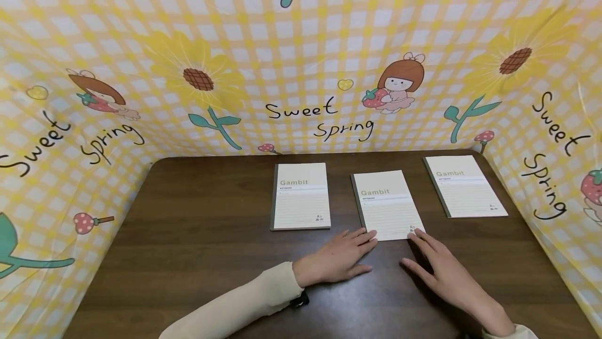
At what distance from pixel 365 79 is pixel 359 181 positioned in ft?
0.958

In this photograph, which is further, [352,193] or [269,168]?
[269,168]

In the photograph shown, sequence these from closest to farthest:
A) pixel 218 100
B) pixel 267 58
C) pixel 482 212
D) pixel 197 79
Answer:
pixel 267 58 → pixel 197 79 → pixel 218 100 → pixel 482 212

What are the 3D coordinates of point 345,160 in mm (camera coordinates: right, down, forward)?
(104, -31, 688)

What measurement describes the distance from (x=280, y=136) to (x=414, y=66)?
34.8 centimetres

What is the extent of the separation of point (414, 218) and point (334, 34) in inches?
18.77

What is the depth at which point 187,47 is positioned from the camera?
1.264ft

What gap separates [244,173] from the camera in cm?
67.6

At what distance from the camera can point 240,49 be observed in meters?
0.380

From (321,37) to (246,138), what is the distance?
1.148 feet

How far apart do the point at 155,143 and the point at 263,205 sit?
0.380 meters

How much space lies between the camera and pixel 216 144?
65.0 centimetres

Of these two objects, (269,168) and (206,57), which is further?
(269,168)

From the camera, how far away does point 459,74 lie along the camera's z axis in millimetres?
471

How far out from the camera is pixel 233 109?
0.523 meters

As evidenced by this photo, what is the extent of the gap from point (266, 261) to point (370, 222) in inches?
10.47

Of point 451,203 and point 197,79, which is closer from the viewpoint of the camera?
point 197,79

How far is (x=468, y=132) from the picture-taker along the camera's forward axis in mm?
641

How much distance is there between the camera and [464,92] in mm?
516

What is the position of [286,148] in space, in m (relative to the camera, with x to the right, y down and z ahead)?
(-0.072, -0.070, 0.674)

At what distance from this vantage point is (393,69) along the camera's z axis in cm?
46.5

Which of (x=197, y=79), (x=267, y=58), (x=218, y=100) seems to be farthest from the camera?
(x=218, y=100)

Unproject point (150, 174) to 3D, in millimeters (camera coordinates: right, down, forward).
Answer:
(-480, 17, 690)
